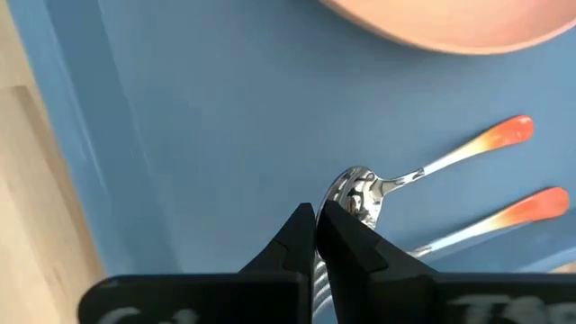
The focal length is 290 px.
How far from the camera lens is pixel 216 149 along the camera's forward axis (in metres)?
0.129

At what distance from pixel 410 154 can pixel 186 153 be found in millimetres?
109

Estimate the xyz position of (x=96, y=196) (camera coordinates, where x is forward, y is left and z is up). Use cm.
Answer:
(10.9, 7.3, -1.2)

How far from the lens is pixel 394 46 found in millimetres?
140

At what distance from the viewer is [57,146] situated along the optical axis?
0.116 metres

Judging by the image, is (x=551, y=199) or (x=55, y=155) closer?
(x=55, y=155)

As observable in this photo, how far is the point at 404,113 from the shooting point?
146mm

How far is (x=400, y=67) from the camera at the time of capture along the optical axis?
14.2 centimetres

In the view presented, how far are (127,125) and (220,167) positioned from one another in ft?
0.133

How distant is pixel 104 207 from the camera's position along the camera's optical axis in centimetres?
11.0

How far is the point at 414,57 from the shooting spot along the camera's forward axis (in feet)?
0.468

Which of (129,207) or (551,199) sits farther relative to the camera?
(551,199)

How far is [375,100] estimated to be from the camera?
0.142 meters

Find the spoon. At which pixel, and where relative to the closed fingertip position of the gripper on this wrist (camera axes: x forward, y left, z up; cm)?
(423, 171), offset (4.1, -5.8, 1.6)

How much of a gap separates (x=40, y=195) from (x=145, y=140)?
4.8 centimetres

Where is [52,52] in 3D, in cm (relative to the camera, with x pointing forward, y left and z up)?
(9.8, 8.1, 3.8)

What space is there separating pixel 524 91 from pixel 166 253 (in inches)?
8.08

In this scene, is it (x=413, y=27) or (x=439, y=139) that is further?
(x=439, y=139)
